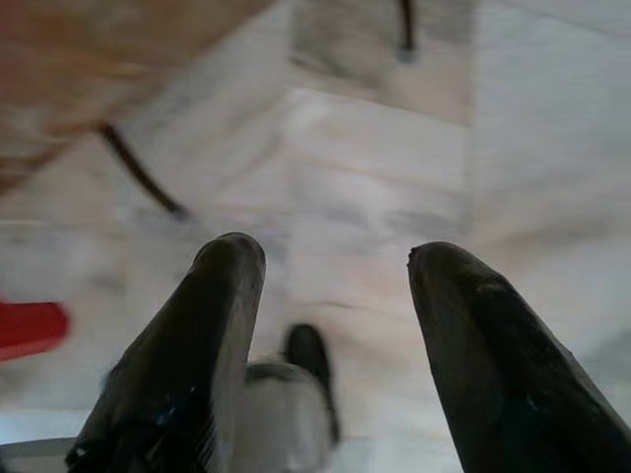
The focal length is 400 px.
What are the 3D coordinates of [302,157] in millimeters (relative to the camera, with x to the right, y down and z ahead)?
(-20, -128, 667)

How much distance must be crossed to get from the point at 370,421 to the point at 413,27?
0.631 meters

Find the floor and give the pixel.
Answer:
(394, 168)

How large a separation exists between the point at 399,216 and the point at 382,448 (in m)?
0.369

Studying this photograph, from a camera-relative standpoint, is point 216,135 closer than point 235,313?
No

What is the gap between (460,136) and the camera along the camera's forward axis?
0.668m

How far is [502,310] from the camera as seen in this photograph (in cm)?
6.6

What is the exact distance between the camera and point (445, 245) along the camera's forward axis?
0.095 metres

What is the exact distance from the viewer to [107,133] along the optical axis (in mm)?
508

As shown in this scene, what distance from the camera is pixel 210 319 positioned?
0.064 m

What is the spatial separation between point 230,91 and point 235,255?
0.716 metres

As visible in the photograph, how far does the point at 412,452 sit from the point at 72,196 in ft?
2.544

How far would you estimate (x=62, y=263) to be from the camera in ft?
2.512

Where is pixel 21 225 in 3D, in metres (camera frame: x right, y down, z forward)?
(-0.591, -0.018, 0.799)

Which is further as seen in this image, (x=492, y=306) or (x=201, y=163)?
(x=201, y=163)

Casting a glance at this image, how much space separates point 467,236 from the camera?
64.7cm

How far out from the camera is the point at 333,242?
2.126 feet
